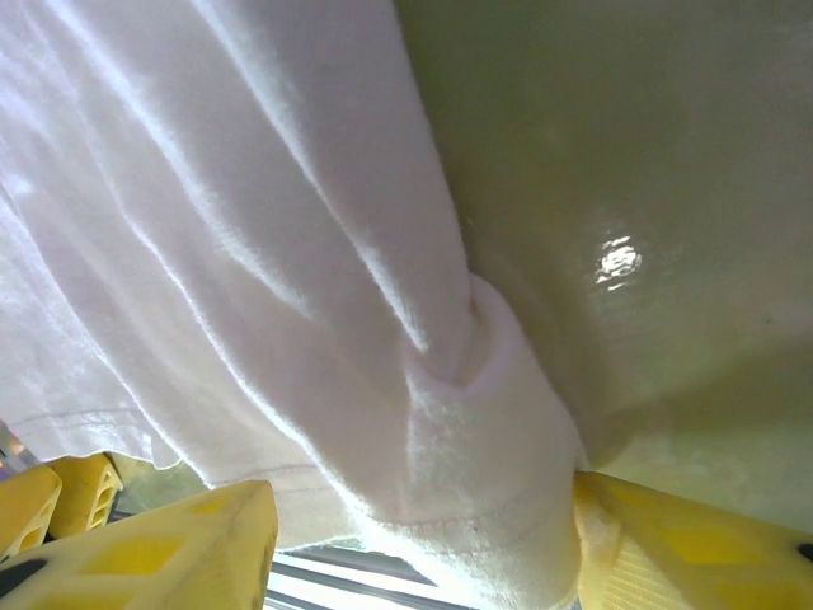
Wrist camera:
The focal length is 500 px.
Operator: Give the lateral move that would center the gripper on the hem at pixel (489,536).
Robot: 0.4 in to the right
